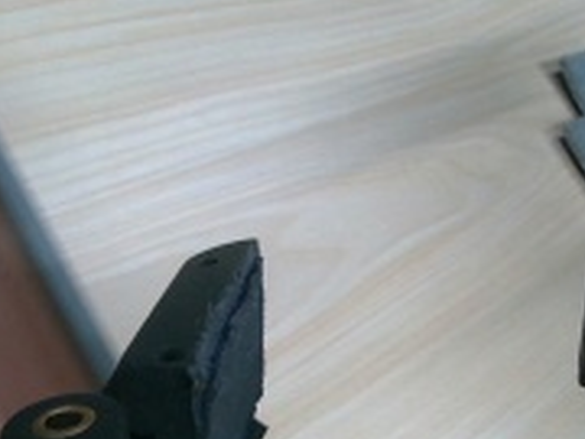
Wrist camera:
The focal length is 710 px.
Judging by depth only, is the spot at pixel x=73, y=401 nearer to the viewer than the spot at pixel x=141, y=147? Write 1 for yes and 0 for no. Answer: 1
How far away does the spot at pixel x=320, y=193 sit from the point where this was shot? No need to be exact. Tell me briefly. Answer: Its depth is about 29 cm.
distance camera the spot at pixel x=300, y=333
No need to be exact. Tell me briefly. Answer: Maybe 26 cm.
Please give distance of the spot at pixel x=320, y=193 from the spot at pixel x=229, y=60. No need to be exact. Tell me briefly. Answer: My estimate is 7 cm.
